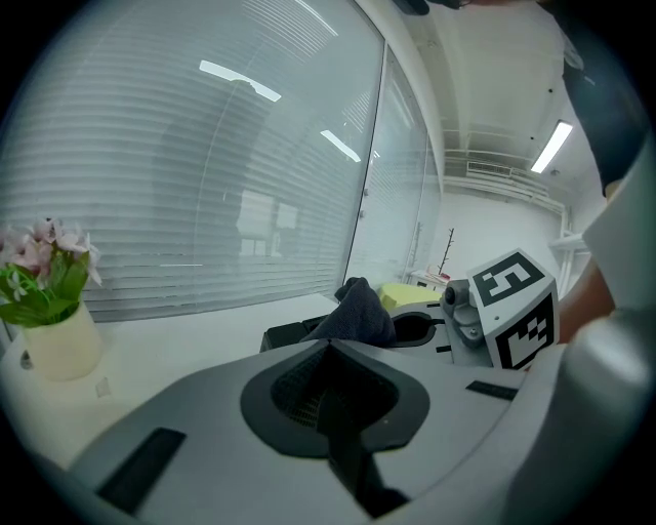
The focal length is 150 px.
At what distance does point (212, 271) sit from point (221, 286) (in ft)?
0.15

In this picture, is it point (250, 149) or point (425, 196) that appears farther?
point (425, 196)

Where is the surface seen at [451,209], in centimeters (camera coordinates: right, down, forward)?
(245.8, -107.7, 249.2)

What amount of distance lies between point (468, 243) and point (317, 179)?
10.908ft

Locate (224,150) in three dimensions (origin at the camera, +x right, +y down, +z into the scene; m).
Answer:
(-0.216, -0.241, 0.248)

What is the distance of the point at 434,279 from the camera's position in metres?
1.58

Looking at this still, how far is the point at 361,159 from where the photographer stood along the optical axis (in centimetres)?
55.7

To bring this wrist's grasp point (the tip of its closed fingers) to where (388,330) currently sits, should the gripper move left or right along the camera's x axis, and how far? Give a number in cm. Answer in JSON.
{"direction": "right", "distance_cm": 5.4}

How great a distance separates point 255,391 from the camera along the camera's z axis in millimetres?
46

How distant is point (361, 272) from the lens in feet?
2.54

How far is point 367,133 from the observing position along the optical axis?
541 mm

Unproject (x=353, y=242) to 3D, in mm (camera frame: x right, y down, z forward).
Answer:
(109, -91, 645)

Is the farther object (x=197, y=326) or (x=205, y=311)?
(x=205, y=311)

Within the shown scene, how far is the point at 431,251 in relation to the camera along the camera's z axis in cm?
271.7

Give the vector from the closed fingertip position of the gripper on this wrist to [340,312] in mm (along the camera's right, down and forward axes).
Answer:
(4, -11, 20)

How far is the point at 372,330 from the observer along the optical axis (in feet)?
0.45

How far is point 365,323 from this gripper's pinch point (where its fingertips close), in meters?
0.04

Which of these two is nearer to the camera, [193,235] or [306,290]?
[193,235]

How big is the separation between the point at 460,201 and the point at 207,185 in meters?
3.75

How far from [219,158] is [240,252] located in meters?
0.22

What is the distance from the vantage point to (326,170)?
0.46 meters

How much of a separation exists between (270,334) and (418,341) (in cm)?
14.6

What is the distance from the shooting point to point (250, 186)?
1.038 ft

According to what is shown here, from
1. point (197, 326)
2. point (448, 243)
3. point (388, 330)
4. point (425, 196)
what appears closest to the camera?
point (388, 330)

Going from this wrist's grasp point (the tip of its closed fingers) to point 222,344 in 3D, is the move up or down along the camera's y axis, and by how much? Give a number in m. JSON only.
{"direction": "down", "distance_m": 0.089}

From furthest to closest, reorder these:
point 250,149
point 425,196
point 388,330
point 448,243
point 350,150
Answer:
point 448,243 → point 425,196 → point 350,150 → point 250,149 → point 388,330

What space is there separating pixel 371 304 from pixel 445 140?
11.551ft
